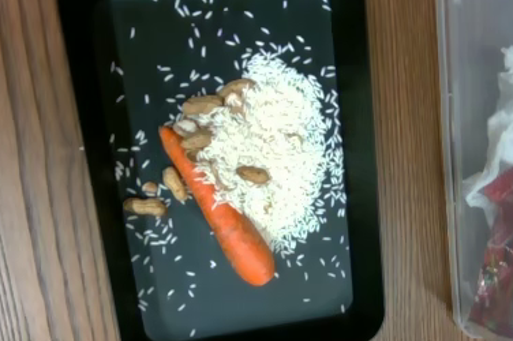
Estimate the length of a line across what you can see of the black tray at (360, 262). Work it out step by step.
True span ≈ 20.7 cm
Opposite edges: (92, 187), (376, 166)
Span in the image = √((376 - 92)² + (187 - 166)²) = 285 px
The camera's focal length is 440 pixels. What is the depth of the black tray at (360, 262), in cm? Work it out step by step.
Distance from the camera = focal length · true span / span in the image = 440 · 20.7 / 285 = 32.0 cm
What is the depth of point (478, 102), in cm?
32.3
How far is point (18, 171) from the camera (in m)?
0.297
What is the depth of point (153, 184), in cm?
31.1
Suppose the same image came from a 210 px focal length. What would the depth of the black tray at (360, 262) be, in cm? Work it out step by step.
Distance from the camera = focal length · true span / span in the image = 210 · 20.7 / 285 = 15.3 cm
